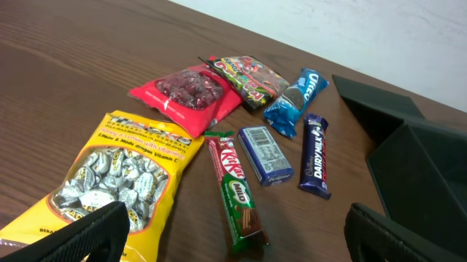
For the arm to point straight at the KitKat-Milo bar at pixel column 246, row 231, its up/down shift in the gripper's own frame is 10.4cm down.
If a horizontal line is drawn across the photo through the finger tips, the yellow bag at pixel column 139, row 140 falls above it.
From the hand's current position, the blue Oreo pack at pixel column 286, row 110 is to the right.
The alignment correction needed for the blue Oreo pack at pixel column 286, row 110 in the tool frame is 6.9cm right and 4.3cm down.
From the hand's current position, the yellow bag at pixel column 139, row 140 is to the left.
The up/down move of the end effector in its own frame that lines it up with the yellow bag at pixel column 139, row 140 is 4.3cm down.
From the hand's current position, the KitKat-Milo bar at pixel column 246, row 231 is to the right.
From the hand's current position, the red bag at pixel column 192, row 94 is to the left.
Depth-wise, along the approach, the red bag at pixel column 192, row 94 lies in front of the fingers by 22.4cm.
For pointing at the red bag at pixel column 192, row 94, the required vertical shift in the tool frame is down.
